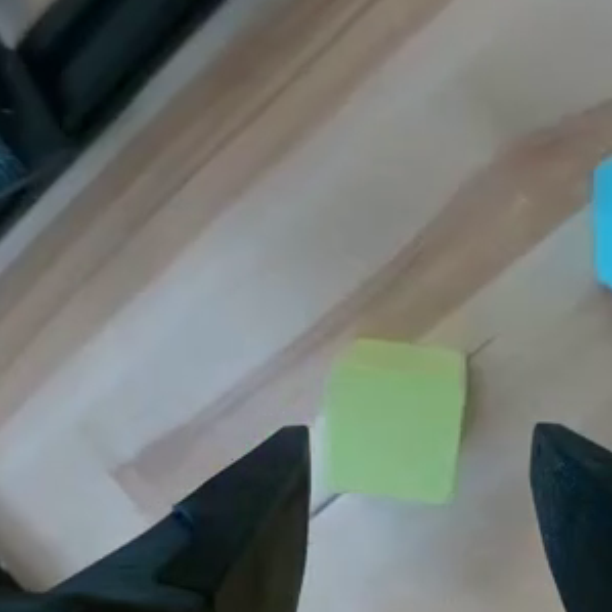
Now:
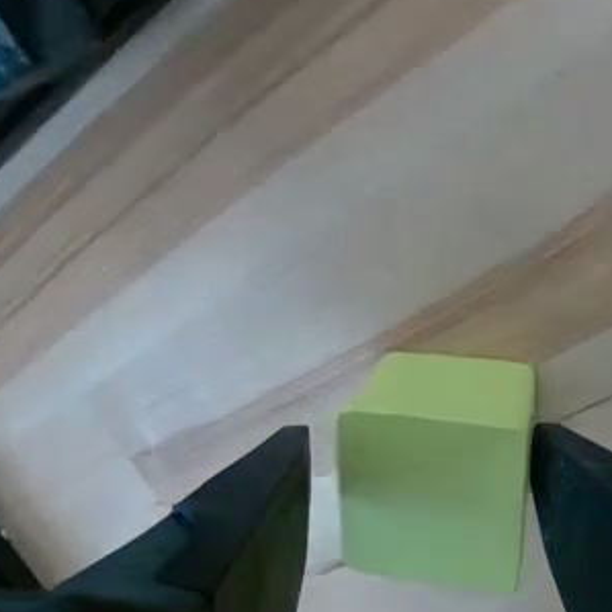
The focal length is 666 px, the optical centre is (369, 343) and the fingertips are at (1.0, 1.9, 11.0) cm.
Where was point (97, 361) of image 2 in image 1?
[78, 396]
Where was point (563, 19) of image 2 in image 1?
[396, 93]
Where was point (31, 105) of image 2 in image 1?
[11, 206]
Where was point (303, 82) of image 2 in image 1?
[225, 158]
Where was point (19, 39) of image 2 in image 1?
[14, 152]
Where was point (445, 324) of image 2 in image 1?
[347, 321]
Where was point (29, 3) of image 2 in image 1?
[18, 127]
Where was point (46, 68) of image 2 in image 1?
[32, 173]
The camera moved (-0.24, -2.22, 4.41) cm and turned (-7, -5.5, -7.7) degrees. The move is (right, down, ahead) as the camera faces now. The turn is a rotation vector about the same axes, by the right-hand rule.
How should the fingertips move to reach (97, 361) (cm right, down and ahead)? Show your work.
In image 1: (78, 396)
Lens distortion: small
With the camera's turn undone = (78, 396) rotated by (7, 5.5, 7.7) degrees = (152, 280)
Disparity in y = 280 - 361 = -81 px
Pixels from centre = 280 - 343 = -63 px
Depth = (focal length * move down - pixels from centre * move ahead) / disparity = (666 * (-2.22) - (-63) * 4.41) / (-81) = (-1478.52 - (-277.83)) / (-81) = -1200.69 / (-81) = 14.8 cm
Right of the camera = (x - centre x) * depth / focal length = (97 - 369) * 14.8 / 666 = -6.0 cm
Down from the camera = (y - centre y) * depth / focal length = (361 - 343) * 14.8 / 666 = 0.4 cm
From the fingertips = (right, down, depth) - fingertips = (-6.0, 0.4, 14.8) - (1.0, 1.9, 11.0) = (-7.0, -1.5, 3.8) cm
Would closing now pinch that exact spot? no
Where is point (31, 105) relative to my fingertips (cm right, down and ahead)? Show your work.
In image 1: (11, 206)
Lens distortion: small
With the camera's turn undone = (11, 206) rotated by (7, 5.5, 7.7) degrees = (105, 84)
Disparity in x = 105 - 31 = 74 px
Pixels from centre = 105 - 369 = -264 px
Depth = (focal length * move right - pixels from centre * move ahead) / disparity = (666 * (-0.24) - (-264) * 4.41) / 74 = (-159.84 - (-1164.24)) / 74 = 1004.4 / 74 = 13.6 cm
Right of the camera = (x - centre x) * depth / focal length = (31 - 369) * 13.6 / 666 = -6.9 cm
Down from the camera = (y - centre y) * depth / focal length = (105 - 343) * 13.6 / 666 = -4.9 cm
From the fingertips = (right, down, depth) - fingertips = (-6.9, -4.9, 13.6) - (1.0, 1.9, 11.0) = (-7.9, -6.8, 2.6) cm
Would closing now pinch that exact spot? no
